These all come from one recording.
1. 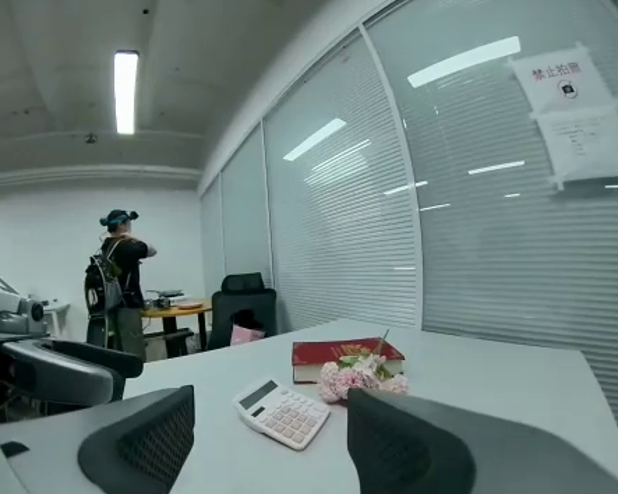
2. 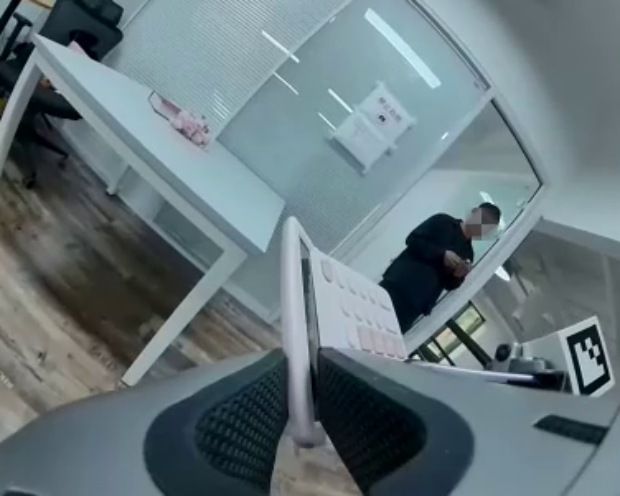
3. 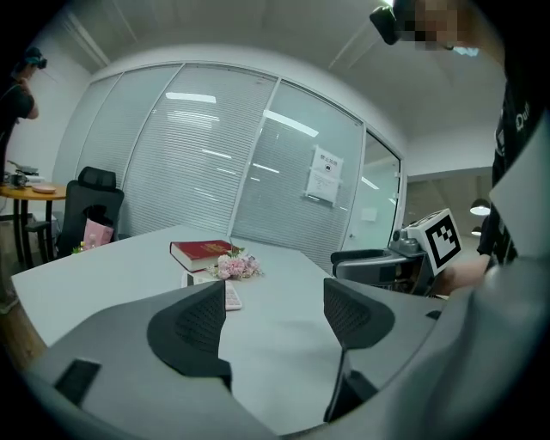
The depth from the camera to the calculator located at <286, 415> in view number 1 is 29 cm.
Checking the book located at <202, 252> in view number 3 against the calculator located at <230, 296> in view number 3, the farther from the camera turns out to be the book.
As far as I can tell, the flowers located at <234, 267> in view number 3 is 40 cm from the camera.
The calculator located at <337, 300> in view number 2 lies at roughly 14 cm from the camera.
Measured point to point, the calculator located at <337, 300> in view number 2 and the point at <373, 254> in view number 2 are 174 cm apart.
